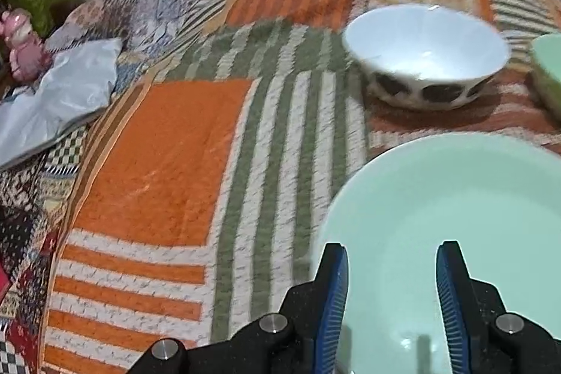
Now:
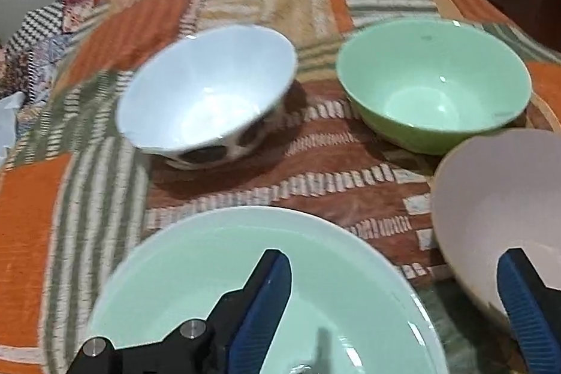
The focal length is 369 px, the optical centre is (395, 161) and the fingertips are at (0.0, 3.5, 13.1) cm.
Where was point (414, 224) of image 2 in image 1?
out of view
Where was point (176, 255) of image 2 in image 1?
[430, 162]
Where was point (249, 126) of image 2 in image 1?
[481, 80]
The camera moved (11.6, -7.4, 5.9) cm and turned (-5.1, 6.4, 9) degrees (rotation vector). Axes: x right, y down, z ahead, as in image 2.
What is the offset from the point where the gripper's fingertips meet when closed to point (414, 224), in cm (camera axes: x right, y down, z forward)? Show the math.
Match in image 1: out of view, so can't triangulate
Depth ~ 22.0 cm
Right of the camera = (x - centre x) * depth / focal length = (414 - 395) * 22.0 / 369 = 1.1 cm
Down from the camera = (y - centre y) * depth / focal length = (224 - 161) * 22.0 / 369 = 3.8 cm
From the fingertips = (right, down, depth) - fingertips = (1.1, 3.8, 22.0) - (0.0, 3.5, 13.1) = (1.1, 0.3, 8.9) cm
Would closing now pinch that exact spot? no
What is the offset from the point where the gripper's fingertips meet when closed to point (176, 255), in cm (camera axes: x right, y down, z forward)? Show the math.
Match in image 1: (430, 162)
Lens distortion: too large to triangulate
Depth ~ 17.6 cm
Right of the camera ~ -12.3 cm
Down from the camera ~ 5.3 cm
From the fingertips = (right, down, depth) - fingertips = (-12.3, 5.3, 17.6) - (0.0, 3.5, 13.1) = (-12.3, 1.8, 4.5) cm
Would closing now pinch that exact spot? no
